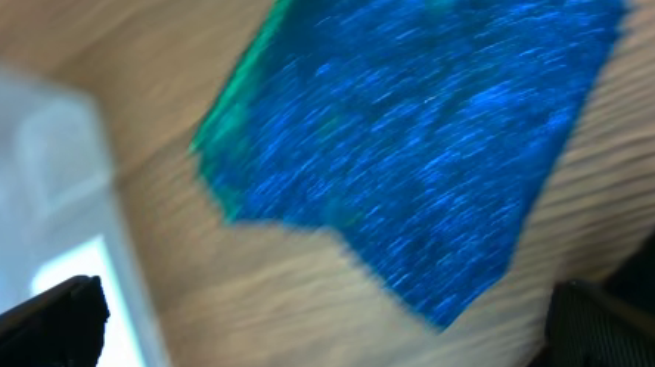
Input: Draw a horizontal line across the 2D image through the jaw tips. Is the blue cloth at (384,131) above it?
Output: yes
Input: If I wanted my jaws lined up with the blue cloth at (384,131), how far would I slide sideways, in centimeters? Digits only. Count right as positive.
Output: 3.2
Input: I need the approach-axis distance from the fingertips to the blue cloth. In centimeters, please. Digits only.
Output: 17.7
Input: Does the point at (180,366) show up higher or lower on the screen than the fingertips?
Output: lower
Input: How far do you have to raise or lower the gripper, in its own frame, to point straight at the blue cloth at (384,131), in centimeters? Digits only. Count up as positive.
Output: -4.5
